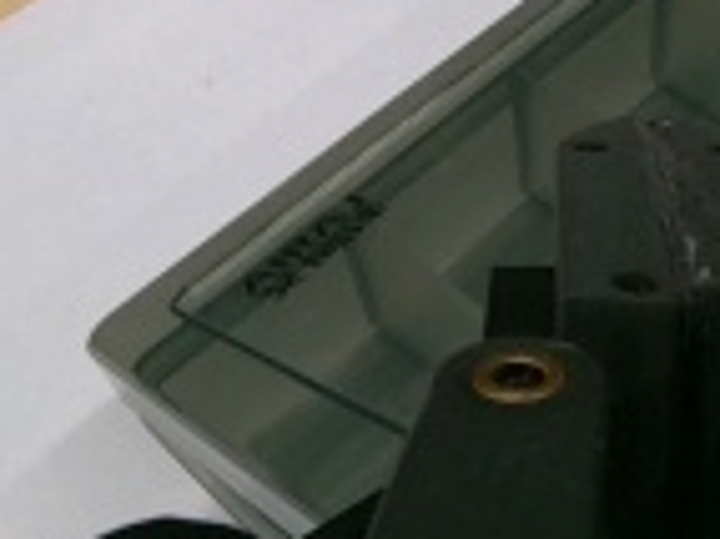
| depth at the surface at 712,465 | 7.7cm |
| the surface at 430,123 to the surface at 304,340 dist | 4.9cm |
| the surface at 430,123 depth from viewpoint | 21.7cm |
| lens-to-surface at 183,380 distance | 19.8cm |
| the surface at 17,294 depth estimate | 26.6cm |
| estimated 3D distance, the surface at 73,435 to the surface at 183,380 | 5.3cm |
